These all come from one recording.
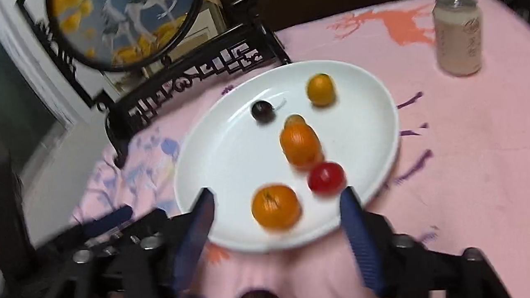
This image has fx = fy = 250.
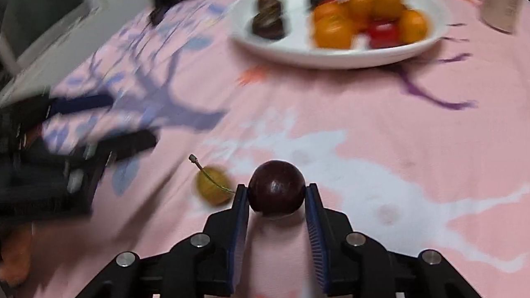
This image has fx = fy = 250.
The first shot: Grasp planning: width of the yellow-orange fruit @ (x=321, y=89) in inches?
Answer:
Best guess: 1.4 in.
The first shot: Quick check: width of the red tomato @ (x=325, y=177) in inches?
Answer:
Somewhere near 1.3 in.
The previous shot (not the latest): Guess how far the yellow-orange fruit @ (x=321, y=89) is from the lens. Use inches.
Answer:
Around 11.4 in.
